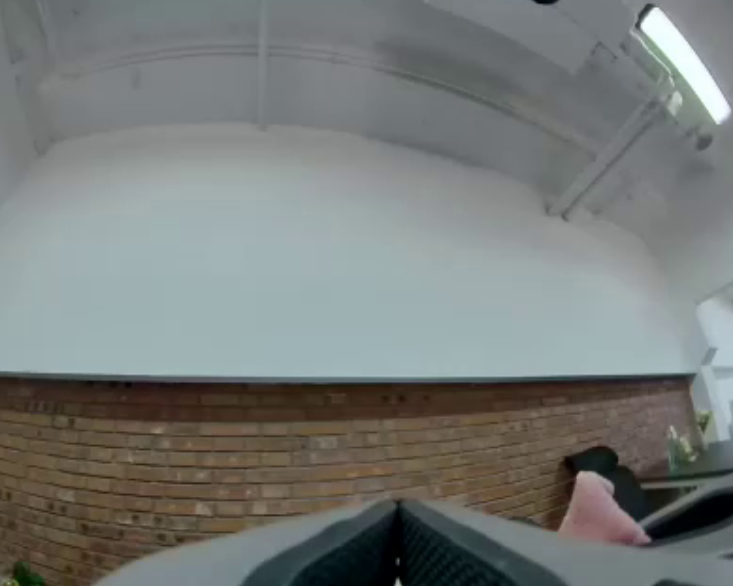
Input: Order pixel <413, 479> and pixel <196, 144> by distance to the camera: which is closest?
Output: Going with pixel <413, 479>.
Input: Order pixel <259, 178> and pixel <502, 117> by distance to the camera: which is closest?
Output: Going with pixel <259, 178>.
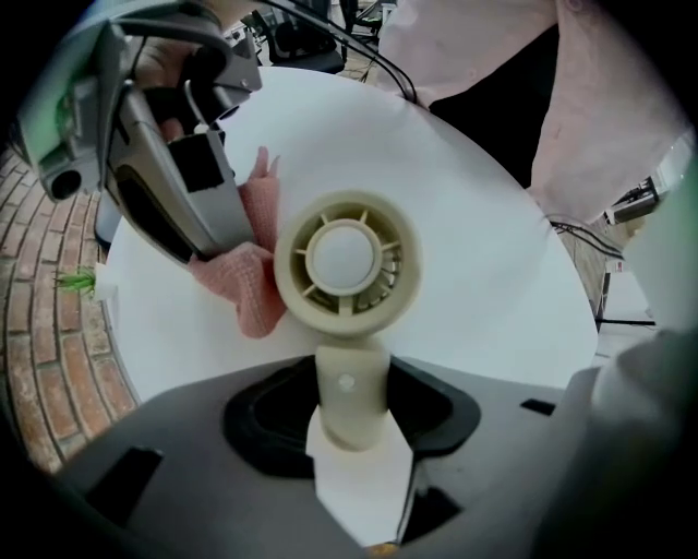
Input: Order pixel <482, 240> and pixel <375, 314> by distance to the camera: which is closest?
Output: Going with pixel <375, 314>.
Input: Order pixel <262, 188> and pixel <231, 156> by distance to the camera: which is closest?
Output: Going with pixel <262, 188>.
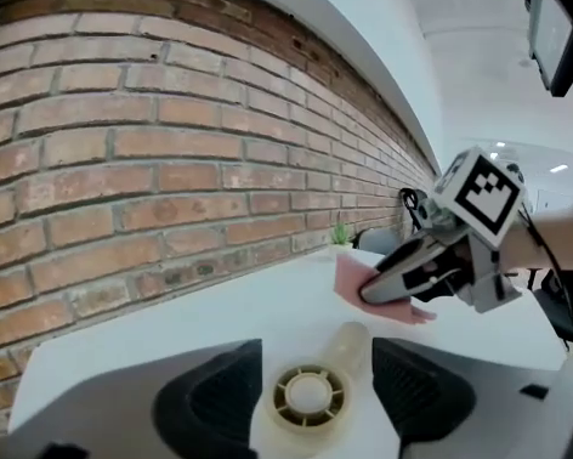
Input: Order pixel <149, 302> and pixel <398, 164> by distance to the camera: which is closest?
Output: Going with pixel <149, 302>.
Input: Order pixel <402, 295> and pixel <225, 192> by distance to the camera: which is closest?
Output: Going with pixel <402, 295>.
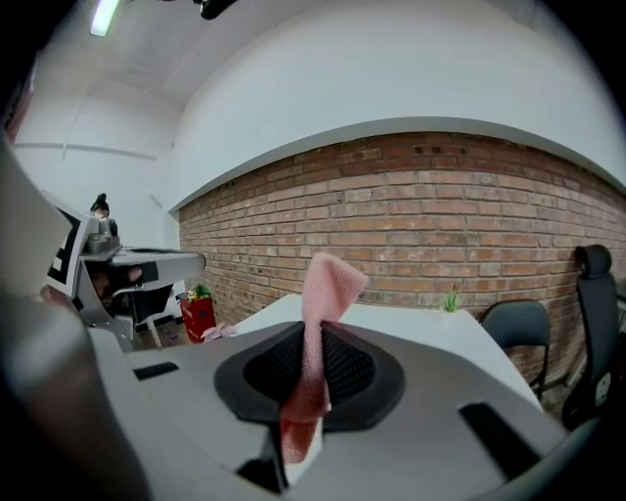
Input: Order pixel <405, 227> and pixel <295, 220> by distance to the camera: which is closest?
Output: Going with pixel <405, 227>.
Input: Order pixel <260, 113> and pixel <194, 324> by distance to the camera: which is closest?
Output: Going with pixel <260, 113>.
